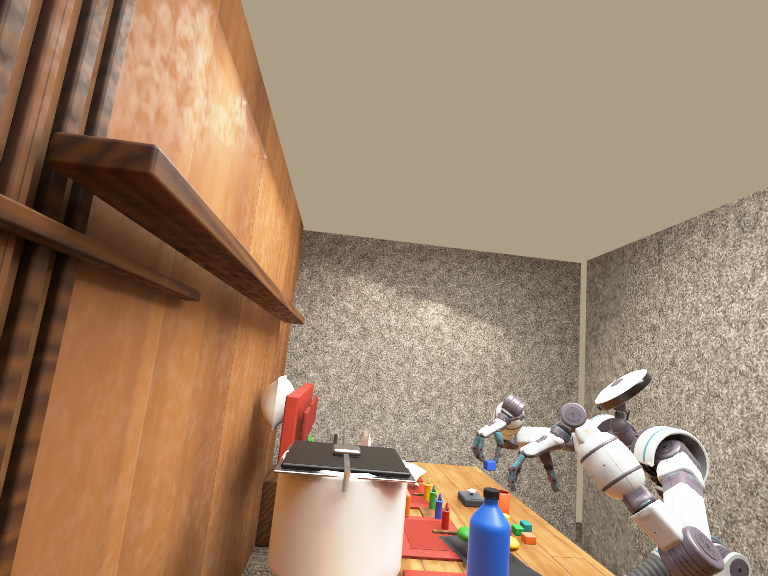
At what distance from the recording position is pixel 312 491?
47.24 inches

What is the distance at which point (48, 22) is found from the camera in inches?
23.38

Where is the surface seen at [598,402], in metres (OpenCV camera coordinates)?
(0.892, 0.476, 1.842)

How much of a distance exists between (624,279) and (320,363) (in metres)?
2.565

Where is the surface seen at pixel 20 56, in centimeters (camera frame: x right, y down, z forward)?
(-46.8, -29.8, 57.0)

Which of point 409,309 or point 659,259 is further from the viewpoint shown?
point 409,309

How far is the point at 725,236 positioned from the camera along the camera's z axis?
259.1 cm

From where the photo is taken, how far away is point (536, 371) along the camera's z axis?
3977 mm

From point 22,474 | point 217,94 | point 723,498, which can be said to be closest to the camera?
point 22,474

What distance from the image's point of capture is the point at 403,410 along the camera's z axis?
3810 millimetres

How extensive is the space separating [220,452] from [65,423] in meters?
1.179

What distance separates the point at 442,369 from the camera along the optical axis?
3.899m

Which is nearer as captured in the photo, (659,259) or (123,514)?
(123,514)

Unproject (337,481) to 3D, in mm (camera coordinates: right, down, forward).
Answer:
(-125, 521, 1193)

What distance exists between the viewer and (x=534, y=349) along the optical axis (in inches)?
157.80

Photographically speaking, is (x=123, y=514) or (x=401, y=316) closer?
(x=123, y=514)

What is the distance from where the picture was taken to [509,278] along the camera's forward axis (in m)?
4.094

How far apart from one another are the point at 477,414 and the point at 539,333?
930 millimetres

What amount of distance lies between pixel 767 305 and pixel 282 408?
258.9 cm

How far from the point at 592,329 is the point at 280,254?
275.7 cm

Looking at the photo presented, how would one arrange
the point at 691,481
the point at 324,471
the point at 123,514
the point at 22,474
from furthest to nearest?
the point at 691,481, the point at 324,471, the point at 123,514, the point at 22,474

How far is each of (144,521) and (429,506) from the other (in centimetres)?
116.7

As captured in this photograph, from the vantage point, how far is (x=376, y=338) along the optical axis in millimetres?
3887
